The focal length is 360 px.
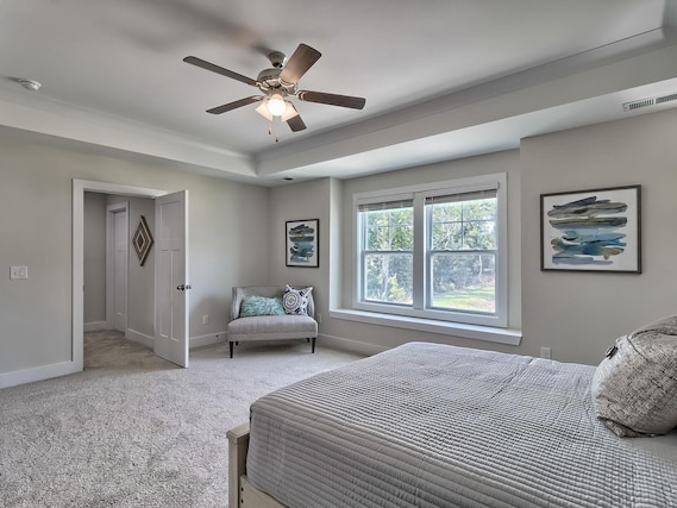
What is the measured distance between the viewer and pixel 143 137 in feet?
12.7

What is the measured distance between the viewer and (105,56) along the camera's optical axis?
8.16ft

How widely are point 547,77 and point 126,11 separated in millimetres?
2822

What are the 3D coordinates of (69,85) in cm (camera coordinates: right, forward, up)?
(-218, 289, 137)

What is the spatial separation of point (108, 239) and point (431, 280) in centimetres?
527

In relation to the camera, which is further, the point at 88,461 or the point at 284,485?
the point at 88,461

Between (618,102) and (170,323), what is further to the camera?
(170,323)

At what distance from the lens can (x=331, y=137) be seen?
13.3 ft

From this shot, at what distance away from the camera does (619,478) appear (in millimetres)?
967

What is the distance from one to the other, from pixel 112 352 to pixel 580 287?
208 inches

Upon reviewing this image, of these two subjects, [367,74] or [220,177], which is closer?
[367,74]

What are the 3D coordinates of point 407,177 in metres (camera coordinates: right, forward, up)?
(0.87, 4.49, 0.96)

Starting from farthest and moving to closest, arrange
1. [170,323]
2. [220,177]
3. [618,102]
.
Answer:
[220,177] > [170,323] > [618,102]

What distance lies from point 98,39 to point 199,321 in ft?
11.5

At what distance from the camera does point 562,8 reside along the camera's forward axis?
1999 millimetres

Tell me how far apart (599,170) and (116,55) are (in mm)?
3786

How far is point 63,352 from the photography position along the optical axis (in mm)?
3739

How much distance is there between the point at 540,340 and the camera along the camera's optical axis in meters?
3.23

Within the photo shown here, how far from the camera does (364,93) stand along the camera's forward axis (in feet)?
10.1

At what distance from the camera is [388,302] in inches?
186

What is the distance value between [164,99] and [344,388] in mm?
2960

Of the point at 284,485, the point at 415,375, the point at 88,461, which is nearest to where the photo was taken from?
the point at 284,485

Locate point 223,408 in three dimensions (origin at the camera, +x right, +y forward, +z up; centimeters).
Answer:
(-95, 292, -127)
